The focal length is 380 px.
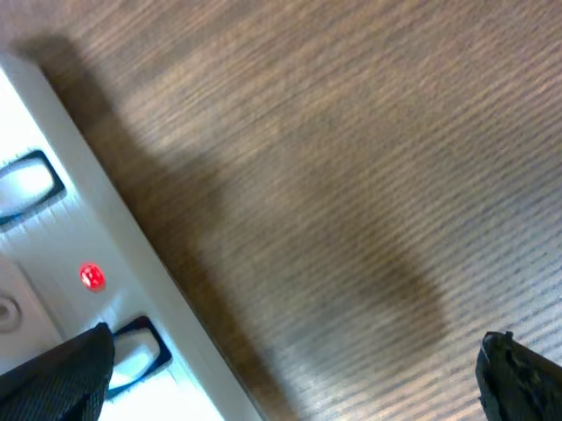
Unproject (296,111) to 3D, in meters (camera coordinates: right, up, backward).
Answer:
(0.005, 0.029, -0.112)

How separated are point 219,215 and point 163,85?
0.04 metres

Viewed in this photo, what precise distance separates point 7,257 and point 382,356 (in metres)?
0.10

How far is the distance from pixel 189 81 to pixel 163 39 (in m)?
0.01

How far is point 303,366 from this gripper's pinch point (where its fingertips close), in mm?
26

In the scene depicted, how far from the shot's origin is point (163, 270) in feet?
0.39

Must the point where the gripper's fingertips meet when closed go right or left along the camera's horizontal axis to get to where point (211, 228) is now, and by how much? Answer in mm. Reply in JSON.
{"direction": "left", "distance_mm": 25}

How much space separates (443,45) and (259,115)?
0.181 feet

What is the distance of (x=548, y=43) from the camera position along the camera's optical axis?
0.10 m

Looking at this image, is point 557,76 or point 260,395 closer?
point 557,76

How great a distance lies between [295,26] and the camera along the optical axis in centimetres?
11.0

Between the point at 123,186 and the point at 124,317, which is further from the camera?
the point at 123,186

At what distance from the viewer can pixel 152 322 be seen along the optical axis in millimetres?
103

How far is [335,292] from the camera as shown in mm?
113

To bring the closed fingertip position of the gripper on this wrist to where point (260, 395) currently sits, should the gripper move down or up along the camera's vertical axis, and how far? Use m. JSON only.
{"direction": "down", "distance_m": 0.024}

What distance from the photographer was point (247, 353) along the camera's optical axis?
12.0 cm

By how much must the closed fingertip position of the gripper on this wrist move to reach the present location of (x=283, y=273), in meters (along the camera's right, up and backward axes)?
(-0.003, 0.016, -0.021)

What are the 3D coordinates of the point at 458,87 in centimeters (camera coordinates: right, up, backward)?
(4.9, 3.4, -10.3)

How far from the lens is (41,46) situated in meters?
0.12

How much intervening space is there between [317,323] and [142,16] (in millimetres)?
108

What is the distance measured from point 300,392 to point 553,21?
0.418ft

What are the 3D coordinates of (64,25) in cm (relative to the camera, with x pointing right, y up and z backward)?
(-6.9, 5.9, -12.2)

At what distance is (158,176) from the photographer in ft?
0.40

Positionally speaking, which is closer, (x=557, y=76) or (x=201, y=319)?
(x=557, y=76)

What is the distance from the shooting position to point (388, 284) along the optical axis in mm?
110
